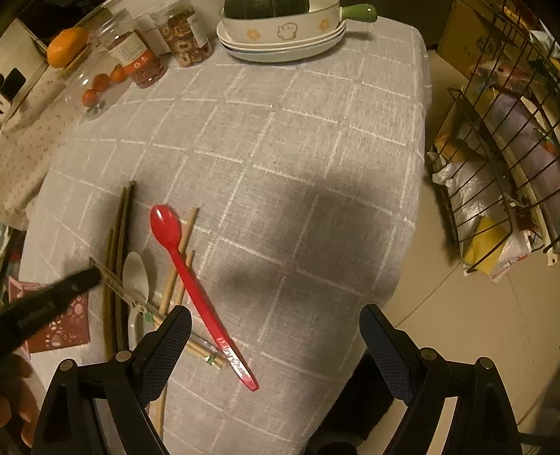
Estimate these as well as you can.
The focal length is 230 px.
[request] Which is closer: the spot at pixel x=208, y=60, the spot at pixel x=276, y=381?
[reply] Closer: the spot at pixel x=276, y=381
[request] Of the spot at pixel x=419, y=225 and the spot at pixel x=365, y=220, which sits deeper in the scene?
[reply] It would be the spot at pixel x=419, y=225.
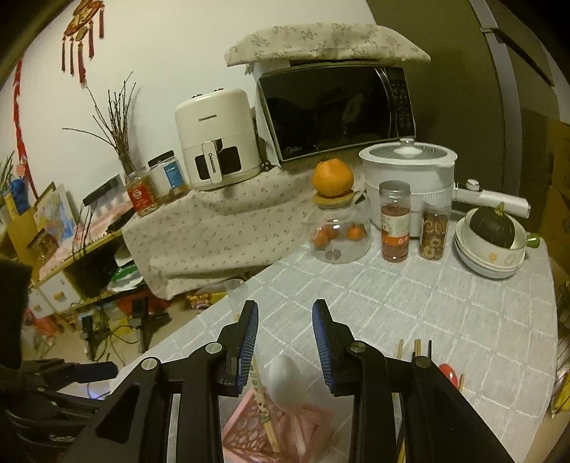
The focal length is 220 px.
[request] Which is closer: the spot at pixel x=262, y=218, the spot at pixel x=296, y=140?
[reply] Closer: the spot at pixel x=296, y=140
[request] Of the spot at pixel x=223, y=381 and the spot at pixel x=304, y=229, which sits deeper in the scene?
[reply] It would be the spot at pixel x=304, y=229.
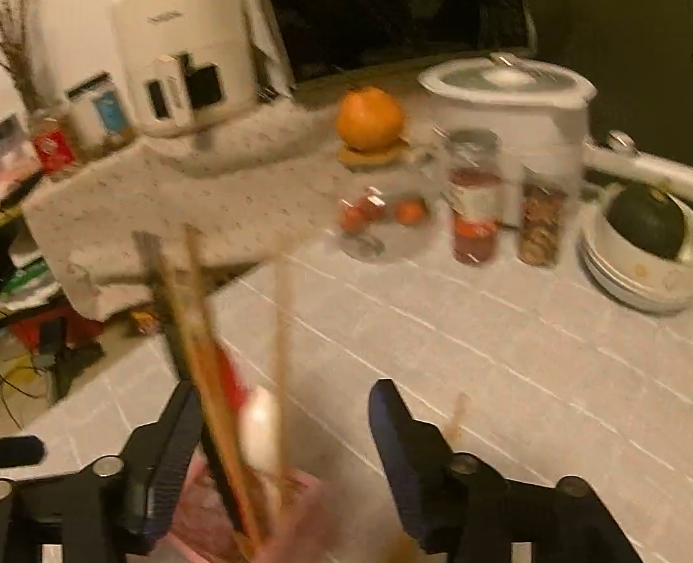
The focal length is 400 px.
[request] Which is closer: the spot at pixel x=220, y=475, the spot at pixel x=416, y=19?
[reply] Closer: the spot at pixel x=220, y=475
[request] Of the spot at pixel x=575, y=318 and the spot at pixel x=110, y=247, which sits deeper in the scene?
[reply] It would be the spot at pixel x=110, y=247.
